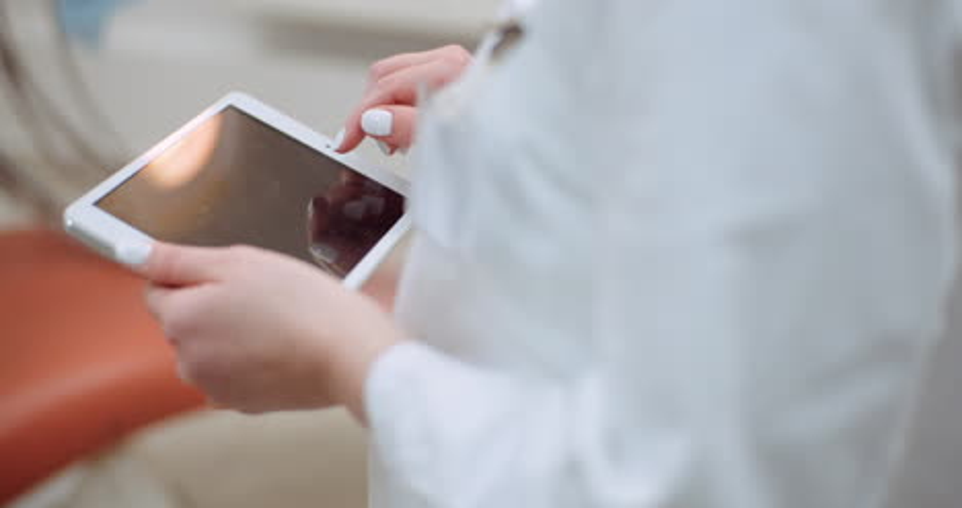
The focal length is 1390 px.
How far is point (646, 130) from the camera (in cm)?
54.5
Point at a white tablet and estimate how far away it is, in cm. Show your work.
Location: (249, 196)
Endpoints: (77, 200), (401, 200)
Apparent size = 401 − 77 = 324 px
True size ≈ 19.0 cm
Distance = focal length × true size / apparent size = 1390 × 19.0 / 324 = 81.5 cm
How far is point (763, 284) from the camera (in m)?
0.542
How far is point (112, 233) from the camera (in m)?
0.772
